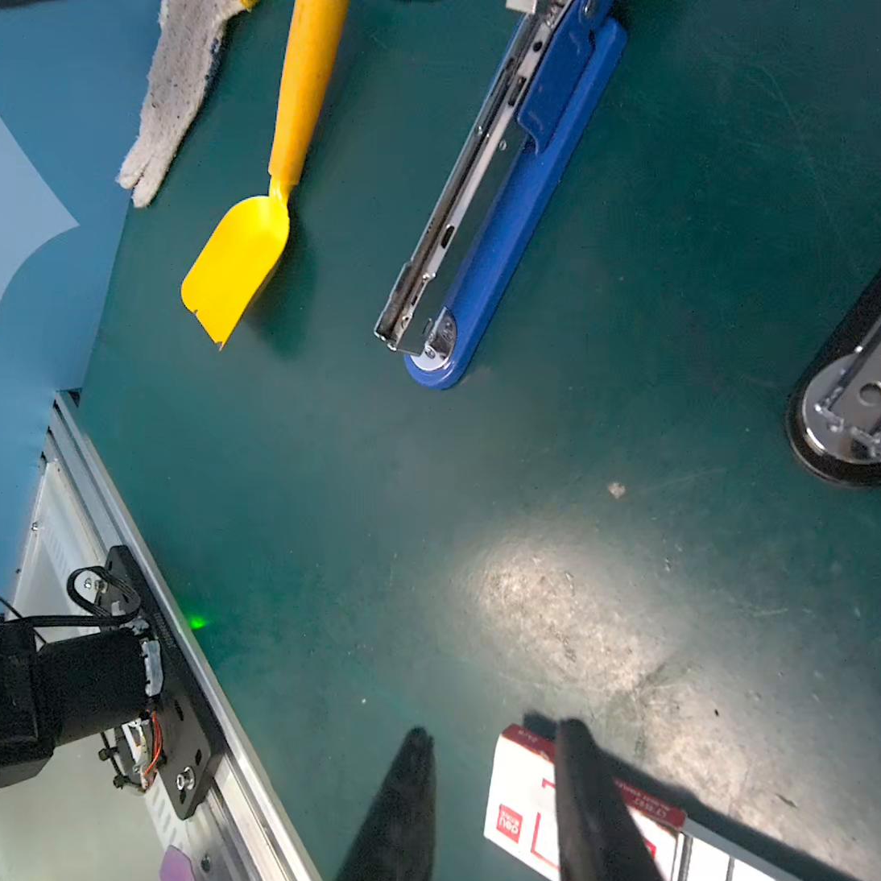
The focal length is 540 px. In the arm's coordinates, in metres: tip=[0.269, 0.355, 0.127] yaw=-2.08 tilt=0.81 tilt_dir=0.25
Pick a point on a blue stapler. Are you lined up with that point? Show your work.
Blue stapler: at (568, 42)
Spot straight below the gripper: (674, 624)
Offset right in the image ~ -0.024 m
Offset up in the image ~ 0.195 m
Image right, in the arm's axes = (cos(yaw), sin(yaw)) = (cos(-2.08), sin(-2.08)) = (-0.487, -0.873)
Image up, in the arm's axes = (-sin(yaw), cos(yaw)) = (0.873, -0.487)
Move = offset right * image right + offset up * image up = -0.024 * (-0.487, -0.873) + 0.195 * (0.873, -0.487) = (0.182, -0.074) m
Target = tip + move = (0.269, 0.355) + (0.182, -0.074) = (0.451, 0.281) m
Length of the move = sqrt(0.182**2 + (-0.074)**2) = 0.196 m
Lined up (within 0.02 m)? 0.196 >= 0.02, so no
